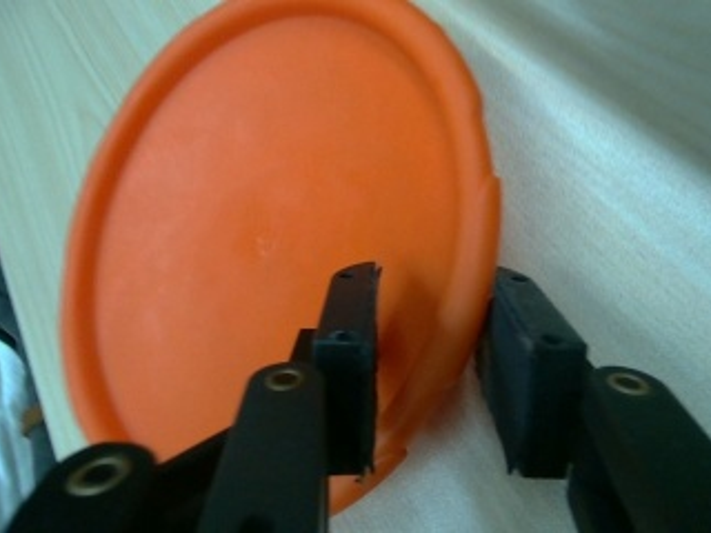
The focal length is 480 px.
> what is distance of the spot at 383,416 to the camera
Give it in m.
0.091m
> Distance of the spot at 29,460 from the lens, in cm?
28.5cm
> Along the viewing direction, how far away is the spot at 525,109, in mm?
121mm
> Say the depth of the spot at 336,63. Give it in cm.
13.5cm
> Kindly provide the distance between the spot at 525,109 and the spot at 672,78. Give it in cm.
3.3cm
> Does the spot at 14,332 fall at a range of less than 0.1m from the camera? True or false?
false
